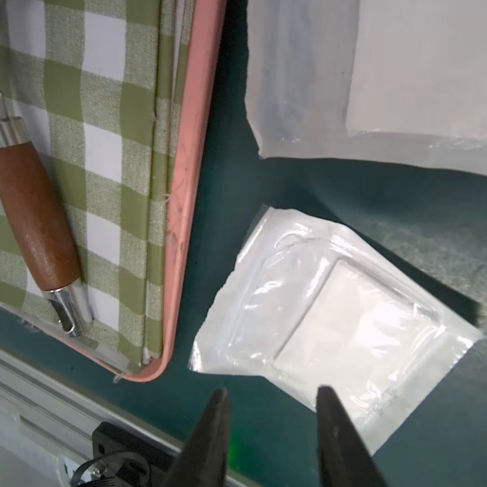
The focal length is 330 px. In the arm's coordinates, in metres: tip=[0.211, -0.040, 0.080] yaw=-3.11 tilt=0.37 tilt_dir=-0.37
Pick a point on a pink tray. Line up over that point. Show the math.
Pink tray: at (200, 117)
Going straight down, the gripper lands at: (322, 292)
Gap right in the picture ~ -0.055 m
Gap up in the picture ~ 0.074 m
Picture right, in the arm's axes = (cos(yaw), sin(yaw)) = (cos(-3.11), sin(-3.11)) = (-1.000, -0.032)
Picture up, in the arm's axes = (-sin(yaw), cos(yaw)) = (0.032, -1.000)
Move = gap right * picture right + gap up * picture up = -0.055 * (-1.000, -0.032) + 0.074 * (0.032, -1.000) = (0.057, -0.072) m
Target = tip + move = (0.211, -0.040) + (0.057, -0.072) = (0.268, -0.112) m
Length of the move = sqrt(0.057**2 + (-0.072)**2) = 0.092 m
Lined up already (within 0.02 m)? 0.092 >= 0.02, so no
